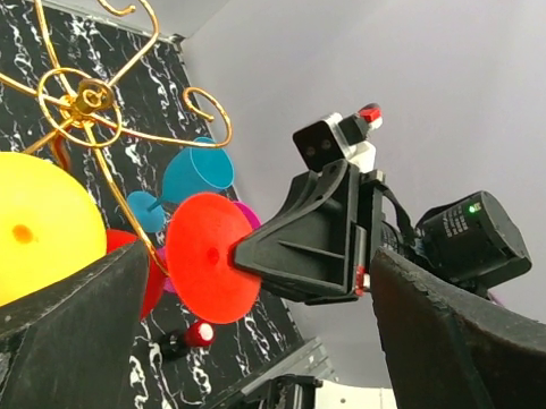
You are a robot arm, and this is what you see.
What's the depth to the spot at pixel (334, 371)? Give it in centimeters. 90.8 centimeters.
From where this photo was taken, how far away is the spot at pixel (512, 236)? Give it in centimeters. 32.7 centimeters.
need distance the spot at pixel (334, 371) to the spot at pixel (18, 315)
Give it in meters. 0.898 meters.
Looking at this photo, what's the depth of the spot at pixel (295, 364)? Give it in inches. 32.8 inches.
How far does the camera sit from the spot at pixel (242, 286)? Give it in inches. 10.3 inches.
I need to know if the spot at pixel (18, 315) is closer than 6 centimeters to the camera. No.
